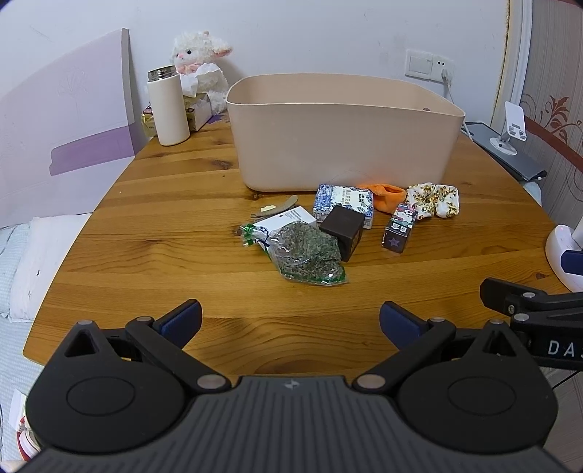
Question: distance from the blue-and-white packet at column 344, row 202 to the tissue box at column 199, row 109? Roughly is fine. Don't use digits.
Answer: Forty-one centimetres.

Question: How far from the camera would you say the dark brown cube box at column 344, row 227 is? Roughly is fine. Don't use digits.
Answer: Twenty-four centimetres.

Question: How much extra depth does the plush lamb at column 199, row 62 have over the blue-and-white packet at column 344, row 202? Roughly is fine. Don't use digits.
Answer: Twenty-three centimetres.

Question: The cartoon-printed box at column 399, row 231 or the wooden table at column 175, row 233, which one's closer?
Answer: The cartoon-printed box.

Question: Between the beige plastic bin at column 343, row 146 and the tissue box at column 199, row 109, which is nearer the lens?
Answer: The beige plastic bin.

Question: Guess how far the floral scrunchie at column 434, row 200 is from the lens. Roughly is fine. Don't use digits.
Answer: Twenty-nine centimetres.

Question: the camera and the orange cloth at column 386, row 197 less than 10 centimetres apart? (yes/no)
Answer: No.

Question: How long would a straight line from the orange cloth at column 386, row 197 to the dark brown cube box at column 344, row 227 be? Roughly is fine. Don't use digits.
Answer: Eight centimetres.

